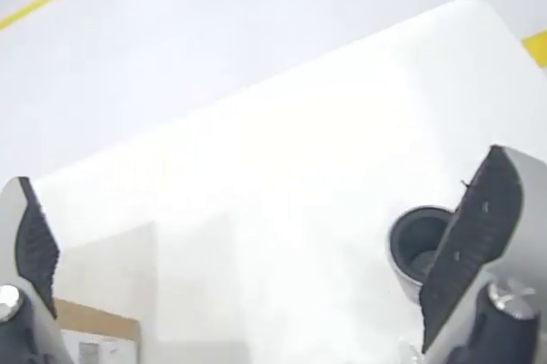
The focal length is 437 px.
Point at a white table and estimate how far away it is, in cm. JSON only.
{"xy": [283, 123], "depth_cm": 42.8}
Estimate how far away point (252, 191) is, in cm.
40.6
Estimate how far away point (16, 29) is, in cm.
242.4
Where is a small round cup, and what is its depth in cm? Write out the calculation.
Pixel: (415, 244)
Edges: (399, 280), (427, 206)
Size in the image = sqrt((427 - 399)^2 + (280 - 206)^2) = 79 px
True size ≈ 4.8 cm
Depth = focal length * true size / size in the image = 437 * 4.8 / 79 = 26.6 cm
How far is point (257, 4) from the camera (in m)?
1.638
